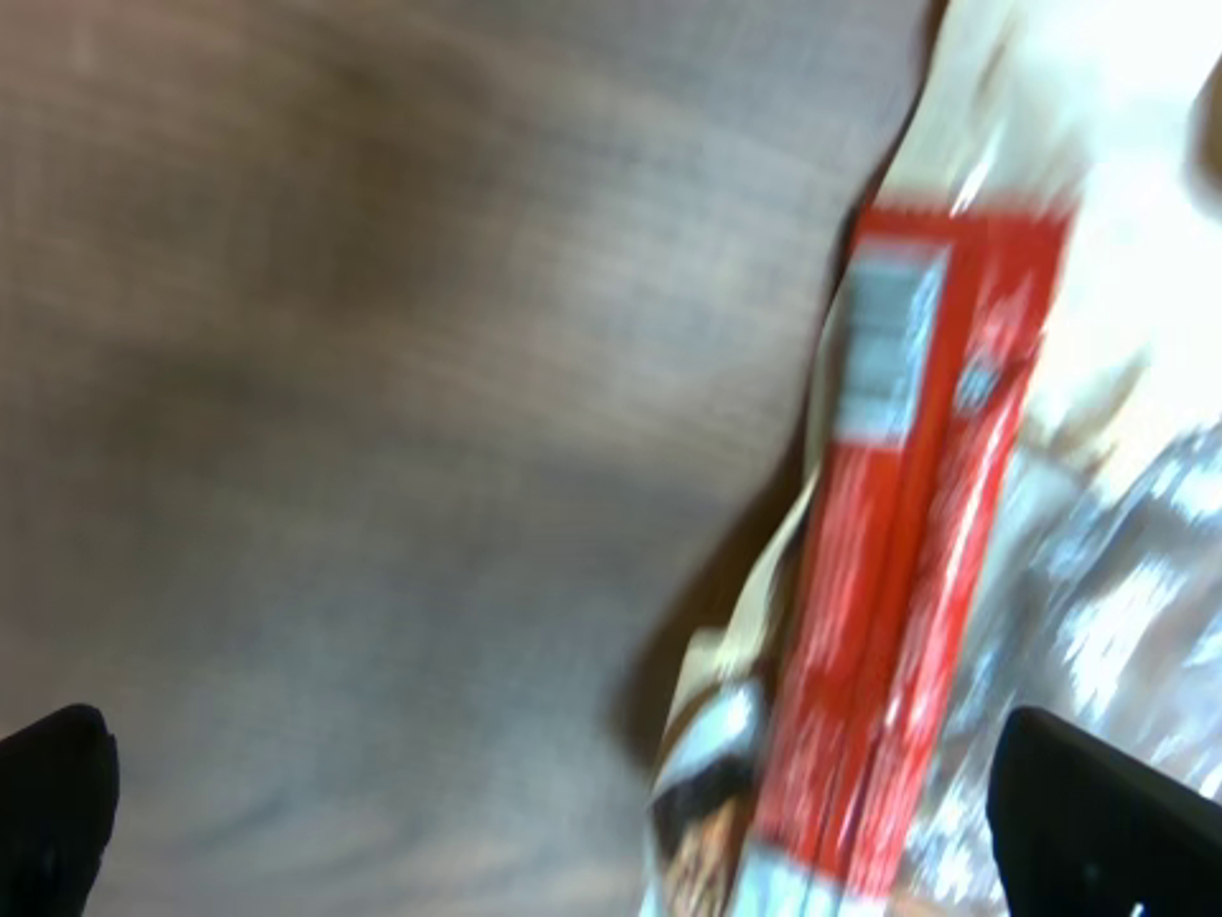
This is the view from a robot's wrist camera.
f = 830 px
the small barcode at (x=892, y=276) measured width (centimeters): 1.4
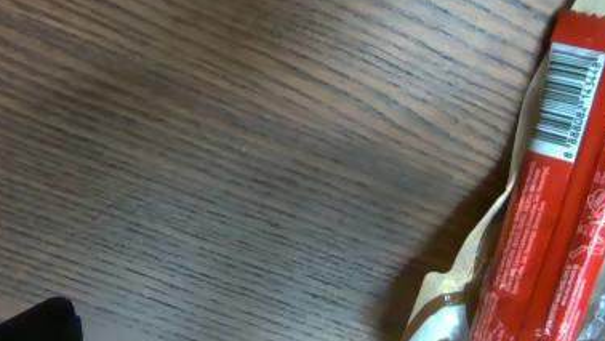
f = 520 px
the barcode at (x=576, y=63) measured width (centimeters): 1.3
